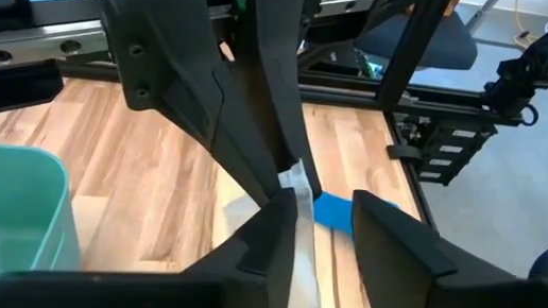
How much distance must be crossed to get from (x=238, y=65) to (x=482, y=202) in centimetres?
158.9

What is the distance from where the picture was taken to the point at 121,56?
0.379 feet

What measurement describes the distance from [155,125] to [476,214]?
135.6 centimetres

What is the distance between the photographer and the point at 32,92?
5.37 inches

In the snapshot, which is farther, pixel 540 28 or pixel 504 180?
pixel 540 28

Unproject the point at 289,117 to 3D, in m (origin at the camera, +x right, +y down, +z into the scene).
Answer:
(0.005, -0.013, 0.120)

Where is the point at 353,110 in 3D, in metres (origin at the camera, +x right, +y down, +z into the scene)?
(0.142, -0.077, 0.614)

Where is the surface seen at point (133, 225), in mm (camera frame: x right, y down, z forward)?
(-164, 84, 406)

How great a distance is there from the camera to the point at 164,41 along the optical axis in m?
0.11

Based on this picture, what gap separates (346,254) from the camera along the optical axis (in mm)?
421

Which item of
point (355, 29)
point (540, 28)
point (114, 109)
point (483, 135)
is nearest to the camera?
point (355, 29)

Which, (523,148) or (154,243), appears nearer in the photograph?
(154,243)

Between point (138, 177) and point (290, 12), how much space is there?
0.38 m

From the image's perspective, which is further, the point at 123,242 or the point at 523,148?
the point at 523,148

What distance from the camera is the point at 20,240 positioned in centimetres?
36.4

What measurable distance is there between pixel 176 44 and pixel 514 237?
5.283 ft

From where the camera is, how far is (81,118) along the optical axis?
0.51m

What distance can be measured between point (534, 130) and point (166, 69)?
2290 mm

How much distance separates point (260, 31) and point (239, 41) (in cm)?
2.2

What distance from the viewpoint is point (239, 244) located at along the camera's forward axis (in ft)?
0.23

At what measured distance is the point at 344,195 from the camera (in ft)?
1.58

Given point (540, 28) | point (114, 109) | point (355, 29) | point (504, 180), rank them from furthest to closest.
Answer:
point (540, 28), point (504, 180), point (114, 109), point (355, 29)

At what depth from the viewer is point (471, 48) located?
1266mm
